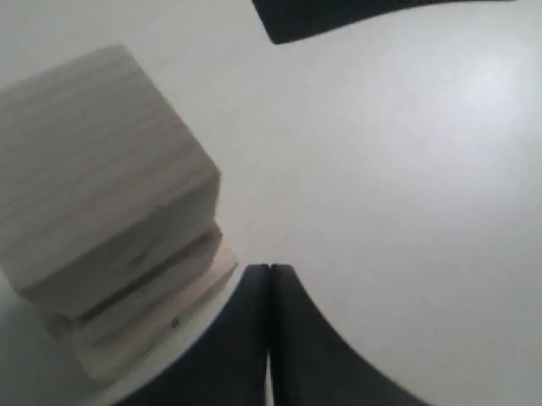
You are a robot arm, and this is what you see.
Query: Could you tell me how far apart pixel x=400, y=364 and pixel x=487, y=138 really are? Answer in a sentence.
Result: It's about 21.3 cm.
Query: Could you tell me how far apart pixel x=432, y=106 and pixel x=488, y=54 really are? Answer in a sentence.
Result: It's about 9.9 cm.
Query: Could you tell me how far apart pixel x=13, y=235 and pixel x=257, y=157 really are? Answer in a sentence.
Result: It's about 24.0 cm.
